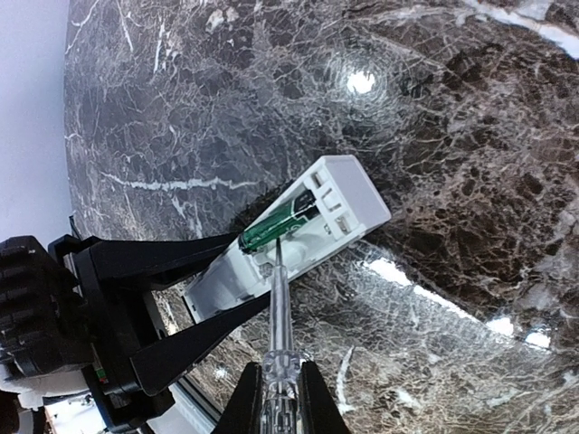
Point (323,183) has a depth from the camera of 10.3 cm.
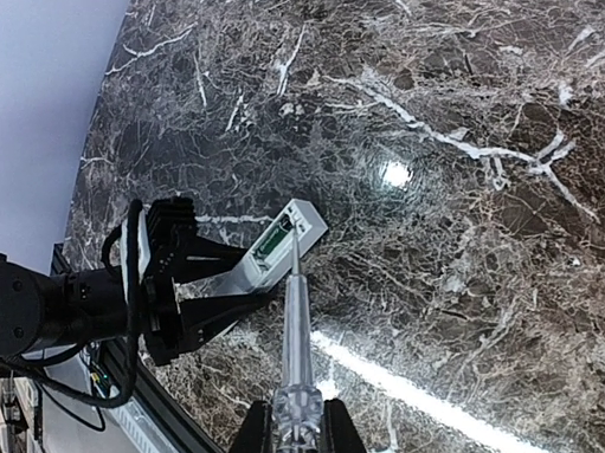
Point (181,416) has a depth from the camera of 40.5 cm.
